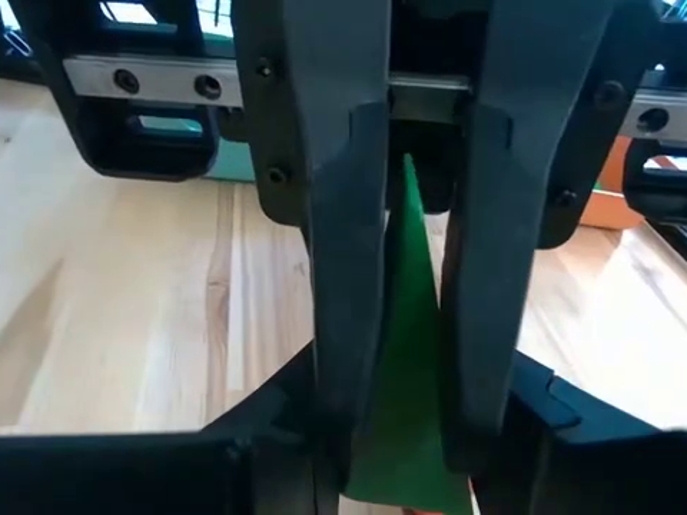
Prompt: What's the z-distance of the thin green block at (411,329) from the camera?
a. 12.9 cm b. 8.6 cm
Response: b

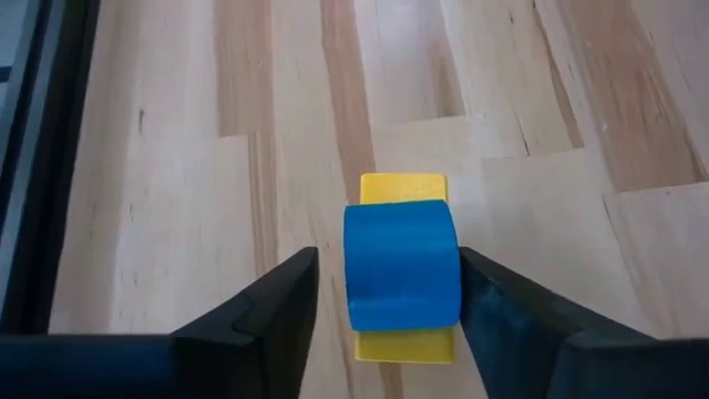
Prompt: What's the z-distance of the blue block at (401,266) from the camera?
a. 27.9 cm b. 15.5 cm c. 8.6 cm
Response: c

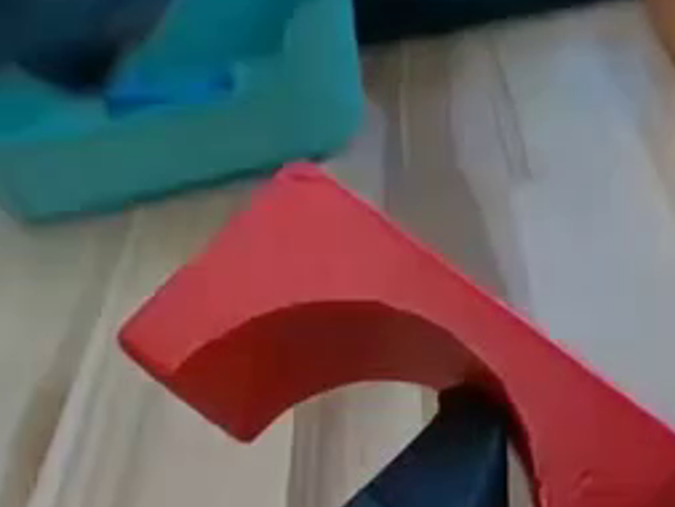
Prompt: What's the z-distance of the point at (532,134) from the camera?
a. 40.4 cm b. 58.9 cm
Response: a

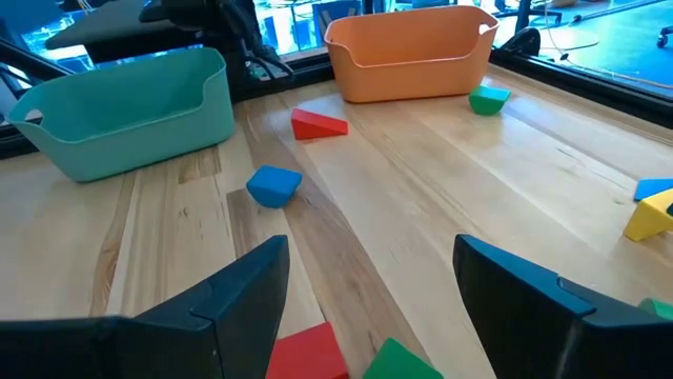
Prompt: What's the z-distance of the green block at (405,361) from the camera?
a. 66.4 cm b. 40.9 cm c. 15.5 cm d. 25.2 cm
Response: c

